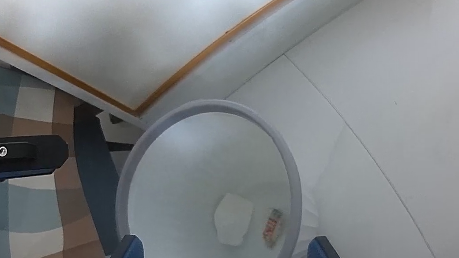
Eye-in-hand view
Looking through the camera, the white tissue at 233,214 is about 41.4 centimeters away.
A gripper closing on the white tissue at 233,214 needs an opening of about 5.6 centimeters.
